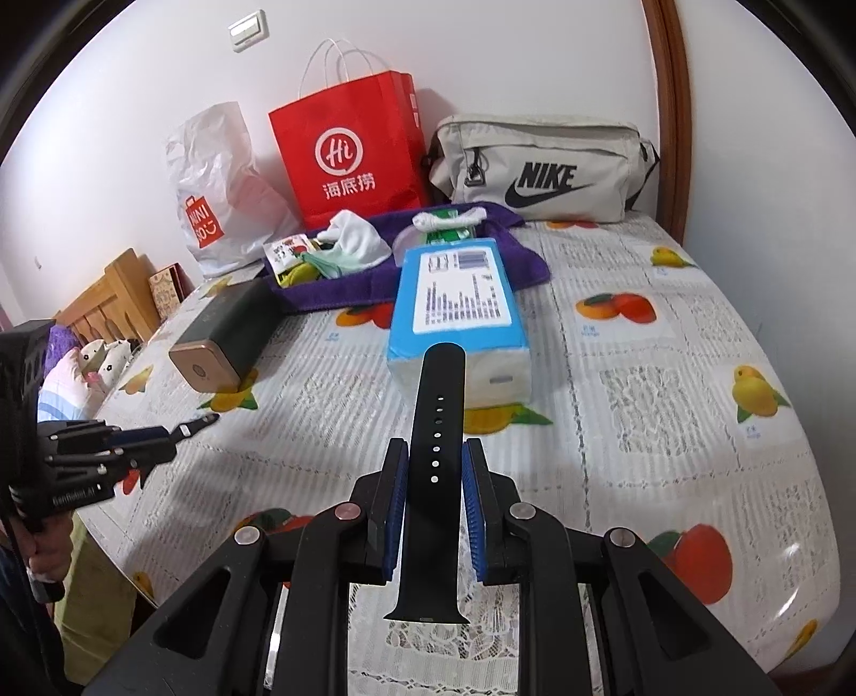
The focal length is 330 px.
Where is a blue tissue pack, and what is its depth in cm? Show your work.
Pixel: (460, 316)
Edges: (389, 333), (522, 318)
Apparent span = sqrt((522 - 389)^2 + (333 - 318)^2) = 134 px
Real span ≈ 8.8 cm
Depth = focal length * real span / apparent span = 330 * 8.8 / 134 = 21.7 cm
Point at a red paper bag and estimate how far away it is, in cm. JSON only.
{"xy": [353, 150], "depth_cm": 43.7}
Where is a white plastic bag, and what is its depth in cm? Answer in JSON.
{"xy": [220, 198], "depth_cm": 42.1}
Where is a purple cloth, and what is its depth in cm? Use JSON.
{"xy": [348, 289], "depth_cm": 34.1}
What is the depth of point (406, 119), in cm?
41.7
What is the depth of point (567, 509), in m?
0.164
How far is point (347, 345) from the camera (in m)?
0.311
